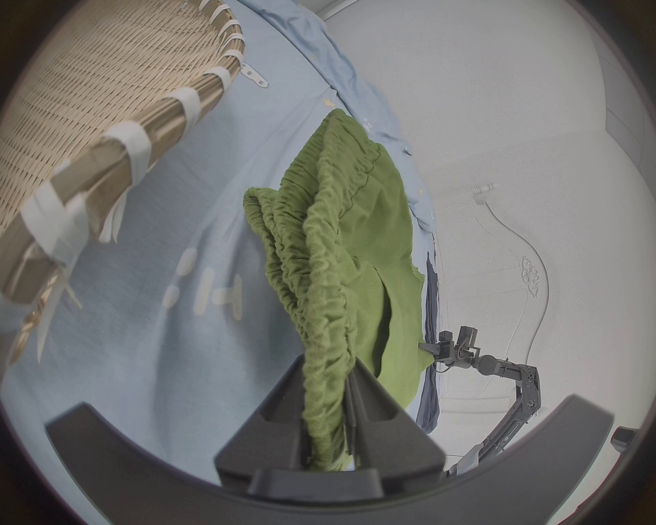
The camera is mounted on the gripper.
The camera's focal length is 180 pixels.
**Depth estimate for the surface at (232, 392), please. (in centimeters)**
Approximately 8.7 centimeters.

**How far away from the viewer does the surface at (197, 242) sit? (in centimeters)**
Approximately 8.9 centimeters.

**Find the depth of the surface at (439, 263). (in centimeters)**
Approximately 102.3 centimeters.

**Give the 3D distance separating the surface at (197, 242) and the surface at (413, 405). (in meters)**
Approximately 0.565 meters.

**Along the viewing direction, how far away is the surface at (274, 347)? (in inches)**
Approximately 4.6 inches.

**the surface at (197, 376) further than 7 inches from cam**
Nope.

